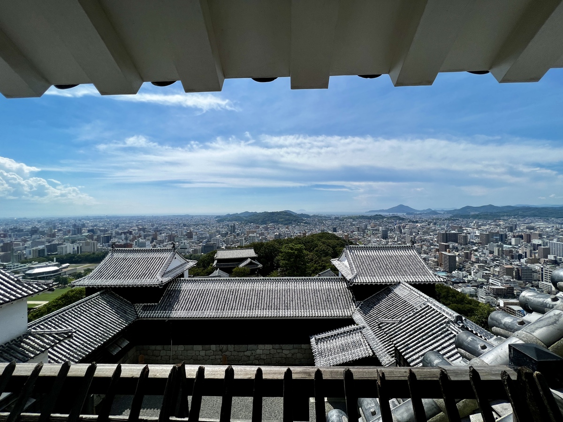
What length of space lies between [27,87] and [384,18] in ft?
8.11

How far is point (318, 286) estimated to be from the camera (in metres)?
13.0

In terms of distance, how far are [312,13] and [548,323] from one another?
228 centimetres

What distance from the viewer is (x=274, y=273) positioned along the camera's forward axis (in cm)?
3031

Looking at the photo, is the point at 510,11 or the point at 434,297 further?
the point at 434,297

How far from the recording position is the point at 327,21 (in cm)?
149

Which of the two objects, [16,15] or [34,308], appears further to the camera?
[34,308]

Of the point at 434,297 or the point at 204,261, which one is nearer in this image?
the point at 434,297

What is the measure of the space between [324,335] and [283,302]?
8.18ft

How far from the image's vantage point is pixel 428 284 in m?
11.8

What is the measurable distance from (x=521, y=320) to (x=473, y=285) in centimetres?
3192

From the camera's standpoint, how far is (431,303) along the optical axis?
8484 mm

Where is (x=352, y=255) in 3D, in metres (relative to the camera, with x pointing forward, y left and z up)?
(13.41, -3.73, -2.37)

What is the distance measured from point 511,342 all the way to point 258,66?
7.84 ft

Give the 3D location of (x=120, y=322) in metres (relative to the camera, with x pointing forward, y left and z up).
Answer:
(10.05, 6.38, -4.43)

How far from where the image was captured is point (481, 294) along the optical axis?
23766 millimetres

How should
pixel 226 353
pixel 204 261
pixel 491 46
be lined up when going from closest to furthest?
pixel 491 46 → pixel 226 353 → pixel 204 261

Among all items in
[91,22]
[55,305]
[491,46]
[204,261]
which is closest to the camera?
[91,22]

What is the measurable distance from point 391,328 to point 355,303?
11.3ft

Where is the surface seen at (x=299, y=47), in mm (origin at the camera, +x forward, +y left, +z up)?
(1623, -112, 1045)

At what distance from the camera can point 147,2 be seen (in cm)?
143

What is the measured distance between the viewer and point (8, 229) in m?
38.4

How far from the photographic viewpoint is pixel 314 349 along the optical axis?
369 inches
